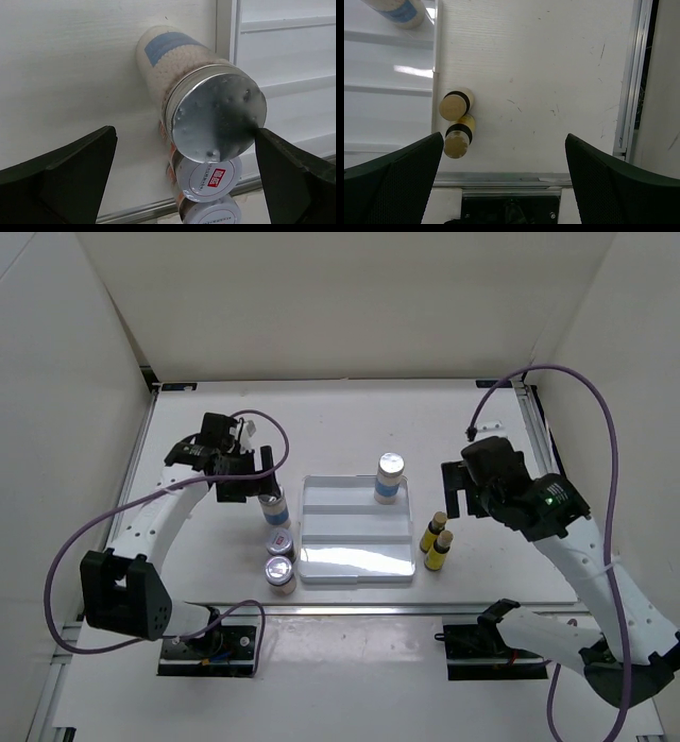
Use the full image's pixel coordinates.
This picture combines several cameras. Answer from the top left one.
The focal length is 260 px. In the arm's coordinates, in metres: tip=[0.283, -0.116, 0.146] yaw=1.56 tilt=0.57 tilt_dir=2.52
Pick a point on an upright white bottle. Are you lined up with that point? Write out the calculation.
Upright white bottle: pixel (211, 116)
Where the gripper would land: (184, 133)
Error right in the picture ≈ 0.011 m
Error up in the picture ≈ 0.016 m
Picture right, in the arm's axes = (cos(yaw), sin(yaw)) = (cos(1.56), sin(1.56)) = (0.011, 1.000)
Picture up, in the arm's axes = (-sin(yaw), cos(yaw)) = (-1.000, 0.011)
Move = error right × picture right + error up × picture up = 0.011 × (0.011, 1.000) + 0.016 × (-1.000, 0.011) = (-0.016, 0.011) m
Goal = tip + move = (0.283, -0.116) + (-0.016, 0.011) = (0.267, -0.105) m
Length of the move = √((-0.016)² + 0.011²) = 0.019 m
Lined up (within 0.02 m)? 0.019 < 0.02, so yes
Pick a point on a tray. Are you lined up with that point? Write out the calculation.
Tray: pixel (302, 56)
Where the gripper would land: (184, 133)
Error right in the picture ≈ 0.195 m
Error up in the picture ≈ 0.001 m
Picture right, in the arm's axes = (cos(yaw), sin(yaw)) = (cos(1.56), sin(1.56)) = (0.011, 1.000)
Picture up, in the arm's axes = (-sin(yaw), cos(yaw)) = (-1.000, 0.011)
Move = error right × picture right + error up × picture up = 0.195 × (0.011, 1.000) + 0.001 × (-1.000, 0.011) = (0.001, 0.195) m
Goal = tip + move = (0.283, -0.116) + (0.001, 0.195) = (0.284, 0.079) m
Length of the move = √(0.001² + 0.195²) = 0.195 m
Lined up (within 0.02 m)? 0.195 ≥ 0.02, so no
